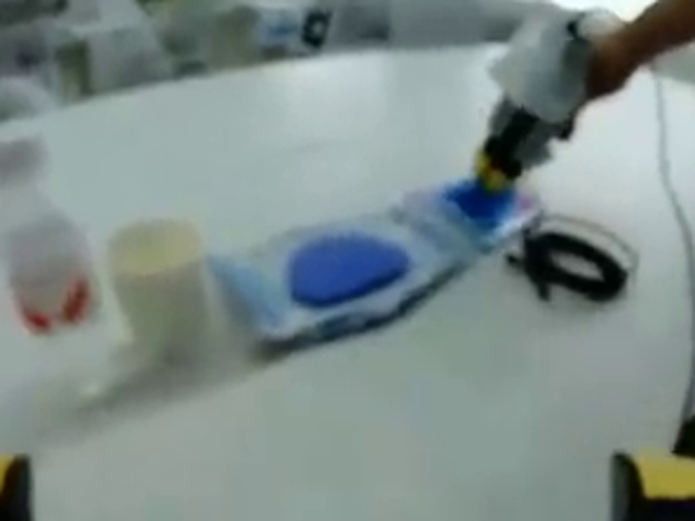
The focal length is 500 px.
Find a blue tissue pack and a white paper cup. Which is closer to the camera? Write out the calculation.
Blue tissue pack: at (433, 231), depth ≈ 45.4 cm
White paper cup: at (158, 259), depth ≈ 30.8 cm
Comparison: 30.8 < 45.4
Closer to the camera: white paper cup
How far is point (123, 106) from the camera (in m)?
0.94
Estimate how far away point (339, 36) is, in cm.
233.9
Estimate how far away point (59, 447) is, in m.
0.26
